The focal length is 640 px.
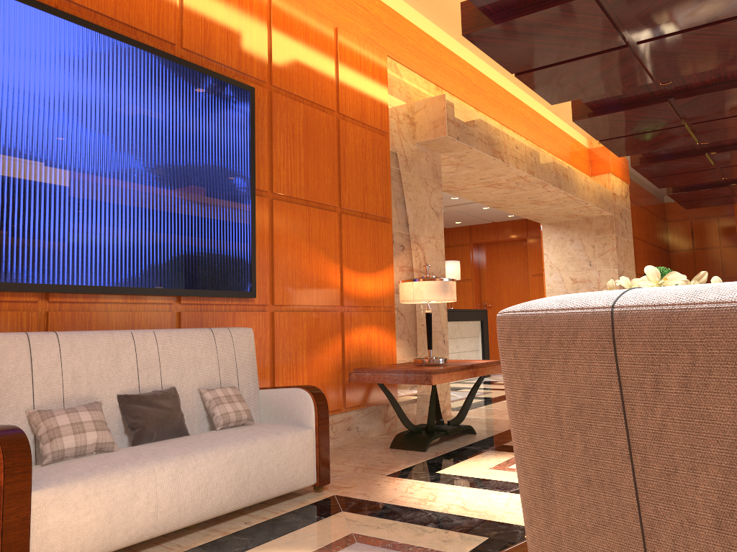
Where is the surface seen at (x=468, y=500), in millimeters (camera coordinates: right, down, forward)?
(527, 1315, 3348)

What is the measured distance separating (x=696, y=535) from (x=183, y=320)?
343 centimetres

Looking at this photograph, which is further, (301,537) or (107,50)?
(107,50)

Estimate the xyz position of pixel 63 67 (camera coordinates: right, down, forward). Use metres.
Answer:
(-1.56, -0.94, 3.27)

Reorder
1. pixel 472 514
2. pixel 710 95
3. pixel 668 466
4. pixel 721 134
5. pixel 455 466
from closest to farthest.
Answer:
pixel 668 466 → pixel 472 514 → pixel 455 466 → pixel 710 95 → pixel 721 134

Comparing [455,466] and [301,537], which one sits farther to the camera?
[455,466]

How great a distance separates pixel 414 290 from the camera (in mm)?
4869

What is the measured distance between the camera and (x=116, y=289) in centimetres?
339

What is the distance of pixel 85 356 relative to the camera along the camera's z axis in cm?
299

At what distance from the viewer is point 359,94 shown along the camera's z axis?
219 inches

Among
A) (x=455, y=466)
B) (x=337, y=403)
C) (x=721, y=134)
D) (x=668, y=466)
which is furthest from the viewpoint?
(x=721, y=134)

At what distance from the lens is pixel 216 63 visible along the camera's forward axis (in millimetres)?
4238

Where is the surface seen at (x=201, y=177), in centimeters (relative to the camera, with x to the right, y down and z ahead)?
(-103, -45, 395)

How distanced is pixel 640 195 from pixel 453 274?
6570mm

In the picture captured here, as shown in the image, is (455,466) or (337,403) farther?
(337,403)

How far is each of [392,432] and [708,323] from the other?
16.7ft

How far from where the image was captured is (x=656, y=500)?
74 cm

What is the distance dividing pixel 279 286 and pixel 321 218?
727mm

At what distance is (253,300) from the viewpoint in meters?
4.29

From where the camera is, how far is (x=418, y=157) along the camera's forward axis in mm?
6405

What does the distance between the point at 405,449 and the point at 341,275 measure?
143cm

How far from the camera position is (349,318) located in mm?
5148

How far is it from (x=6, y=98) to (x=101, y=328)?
1.22 meters
